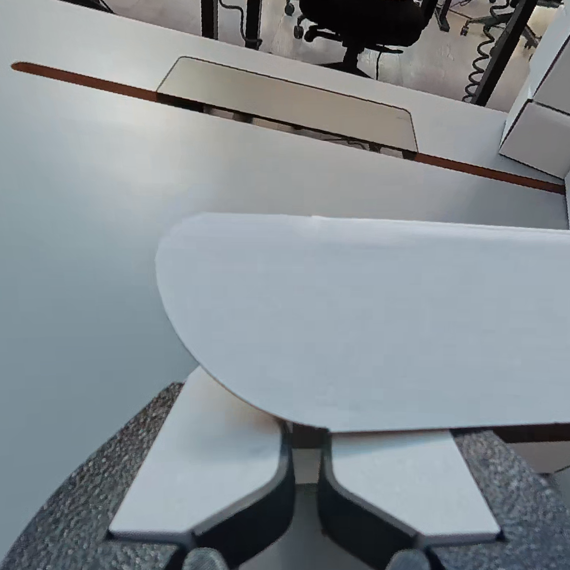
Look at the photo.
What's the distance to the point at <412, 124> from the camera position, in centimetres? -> Roughly 45.7 centimetres from the viewpoint.
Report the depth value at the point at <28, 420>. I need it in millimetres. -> Looks like 172 millimetres.
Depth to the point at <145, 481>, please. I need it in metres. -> It's 0.067 metres away.
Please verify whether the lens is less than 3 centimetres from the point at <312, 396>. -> No.
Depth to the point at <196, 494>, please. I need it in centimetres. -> 6.4 centimetres from the camera.
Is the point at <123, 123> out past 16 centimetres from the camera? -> Yes.
